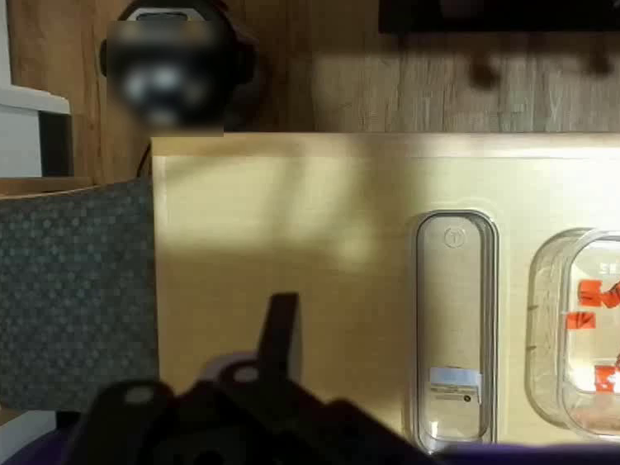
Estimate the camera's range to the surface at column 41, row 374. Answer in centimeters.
Maybe 109.3 cm.
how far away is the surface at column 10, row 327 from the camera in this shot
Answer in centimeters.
110.0 cm or so.
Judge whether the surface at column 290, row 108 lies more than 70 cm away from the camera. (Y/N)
Y
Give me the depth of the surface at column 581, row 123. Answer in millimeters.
About 1251 mm.
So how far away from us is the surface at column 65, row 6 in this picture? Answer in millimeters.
Estimated at 1539 mm.
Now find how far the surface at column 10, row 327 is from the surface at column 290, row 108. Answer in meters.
Close to 0.727 m.
